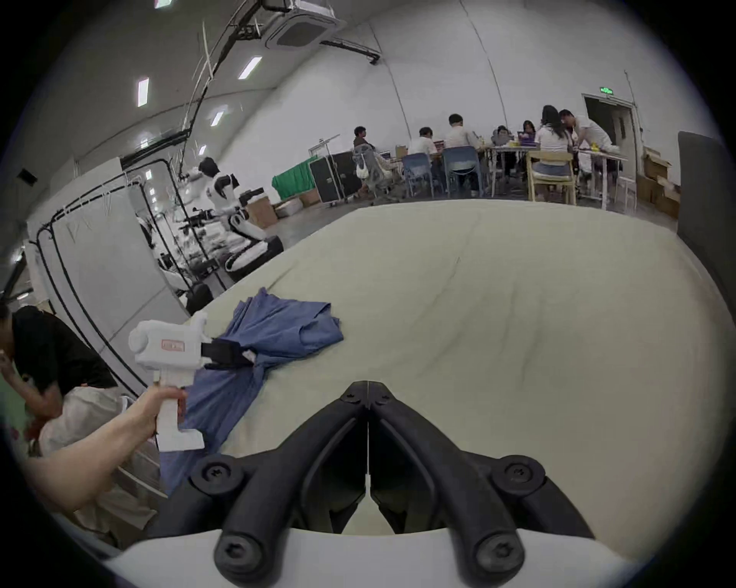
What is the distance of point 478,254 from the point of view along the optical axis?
48.4cm

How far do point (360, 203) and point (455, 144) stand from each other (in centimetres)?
231.7

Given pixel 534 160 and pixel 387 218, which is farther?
pixel 534 160

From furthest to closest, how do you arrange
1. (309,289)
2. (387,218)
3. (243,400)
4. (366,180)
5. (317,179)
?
1. (317,179)
2. (366,180)
3. (387,218)
4. (309,289)
5. (243,400)

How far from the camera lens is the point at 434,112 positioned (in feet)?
12.861

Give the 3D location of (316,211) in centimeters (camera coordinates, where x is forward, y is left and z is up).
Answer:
(524.7, 132.3, 213.3)

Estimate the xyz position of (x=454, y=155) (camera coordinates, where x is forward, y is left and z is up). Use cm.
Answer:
(224.7, -108.9, 174.8)

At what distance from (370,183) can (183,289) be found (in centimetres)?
309.4

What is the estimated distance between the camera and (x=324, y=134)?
18.987ft

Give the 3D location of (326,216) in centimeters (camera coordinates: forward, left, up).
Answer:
(412.3, 82.1, 155.7)

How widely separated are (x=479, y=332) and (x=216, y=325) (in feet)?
2.364

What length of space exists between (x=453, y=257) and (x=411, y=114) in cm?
588.6

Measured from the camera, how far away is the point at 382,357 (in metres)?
0.329

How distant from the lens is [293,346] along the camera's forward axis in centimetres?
38.7

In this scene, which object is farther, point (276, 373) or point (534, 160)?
point (534, 160)

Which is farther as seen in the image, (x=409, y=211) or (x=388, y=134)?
(x=388, y=134)

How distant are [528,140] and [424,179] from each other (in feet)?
5.424

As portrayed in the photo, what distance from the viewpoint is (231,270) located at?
6.677 ft

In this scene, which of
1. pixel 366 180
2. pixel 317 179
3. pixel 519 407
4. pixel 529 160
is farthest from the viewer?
pixel 317 179

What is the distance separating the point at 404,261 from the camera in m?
0.557

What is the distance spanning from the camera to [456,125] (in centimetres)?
214.2

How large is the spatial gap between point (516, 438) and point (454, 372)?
0.124 m

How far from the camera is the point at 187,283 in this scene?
5.745ft
